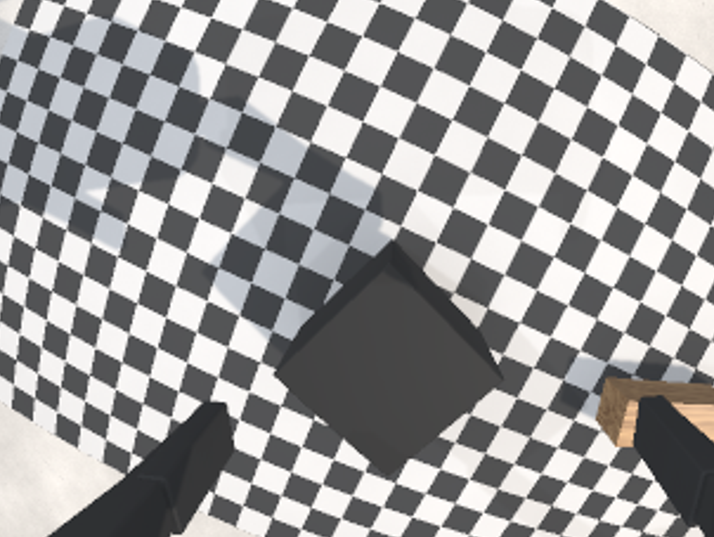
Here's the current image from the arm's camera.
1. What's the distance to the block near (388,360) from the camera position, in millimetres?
The depth of the block near (388,360) is 143 millimetres.
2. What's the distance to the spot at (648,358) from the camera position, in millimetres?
The depth of the spot at (648,358) is 185 millimetres.
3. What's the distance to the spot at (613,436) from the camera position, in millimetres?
The depth of the spot at (613,436) is 172 millimetres.
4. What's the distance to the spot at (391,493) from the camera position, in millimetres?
The depth of the spot at (391,493) is 204 millimetres.
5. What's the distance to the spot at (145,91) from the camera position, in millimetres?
The depth of the spot at (145,91) is 181 millimetres.
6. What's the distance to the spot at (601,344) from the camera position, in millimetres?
The depth of the spot at (601,344) is 185 millimetres.
